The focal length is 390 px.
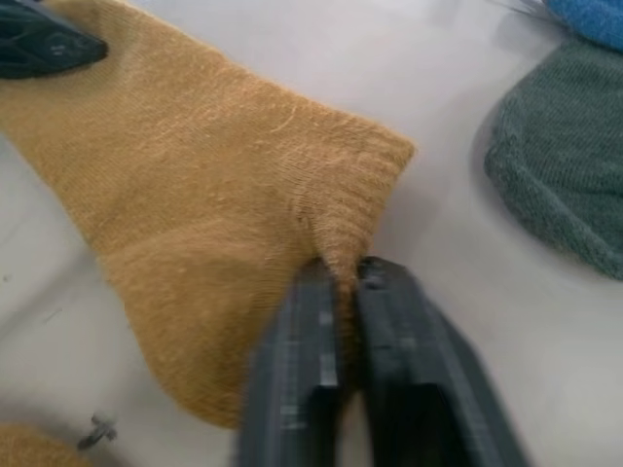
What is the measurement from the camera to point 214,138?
0.380 ft

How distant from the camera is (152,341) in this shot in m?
0.083

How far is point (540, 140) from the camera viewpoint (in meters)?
0.122

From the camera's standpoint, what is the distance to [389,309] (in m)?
0.068

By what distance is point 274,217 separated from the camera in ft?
0.322

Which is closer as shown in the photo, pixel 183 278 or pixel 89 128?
pixel 183 278

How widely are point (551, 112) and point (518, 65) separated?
0.029 metres

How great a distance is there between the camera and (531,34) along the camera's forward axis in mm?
155

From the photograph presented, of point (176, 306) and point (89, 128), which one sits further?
point (89, 128)

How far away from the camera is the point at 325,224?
0.296 ft

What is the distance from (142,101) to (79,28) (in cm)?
4.4

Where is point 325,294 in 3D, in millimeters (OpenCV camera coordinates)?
(4, 11, 72)

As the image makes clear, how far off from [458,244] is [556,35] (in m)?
0.113

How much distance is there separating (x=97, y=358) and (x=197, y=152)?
0.204 ft

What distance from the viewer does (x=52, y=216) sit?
0.116m

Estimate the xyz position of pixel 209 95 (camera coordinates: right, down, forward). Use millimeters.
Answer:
(-32, -45, 125)

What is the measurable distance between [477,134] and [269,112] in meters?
0.069

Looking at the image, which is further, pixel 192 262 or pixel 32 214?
pixel 32 214

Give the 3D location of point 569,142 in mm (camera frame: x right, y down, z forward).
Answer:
(83, -29, 120)

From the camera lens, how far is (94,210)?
0.353 feet

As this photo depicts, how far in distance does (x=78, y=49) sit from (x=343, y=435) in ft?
0.495
